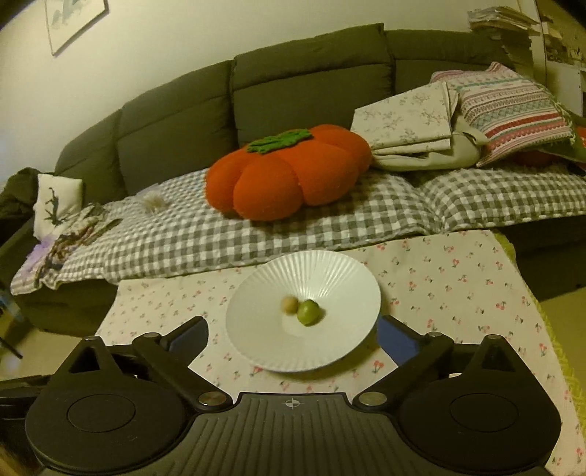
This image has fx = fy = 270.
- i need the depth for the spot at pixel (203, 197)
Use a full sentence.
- The camera sees the spot at pixel (203, 197) at a depth of 0.706 meters.
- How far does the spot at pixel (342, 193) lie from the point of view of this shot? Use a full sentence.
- From where the picture was taken, the spot at pixel (342, 193) is about 0.492 meters away.
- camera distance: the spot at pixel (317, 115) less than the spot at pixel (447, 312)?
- no
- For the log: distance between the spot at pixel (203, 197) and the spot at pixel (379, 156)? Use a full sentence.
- The vector from the spot at pixel (203, 197) to the spot at pixel (379, 156) has a length of 0.470 meters.
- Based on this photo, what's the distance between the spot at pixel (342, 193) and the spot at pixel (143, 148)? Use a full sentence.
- Going straight from the spot at pixel (342, 193) to the spot at pixel (143, 148) covers 0.944 meters.
